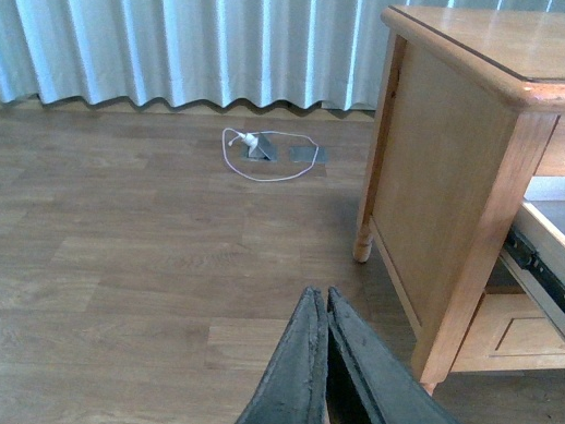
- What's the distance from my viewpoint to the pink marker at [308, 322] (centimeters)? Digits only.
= not visible
- At which pixel can you see a cabinet, and how far away, in centimeters?
= [447, 170], 52.7 cm
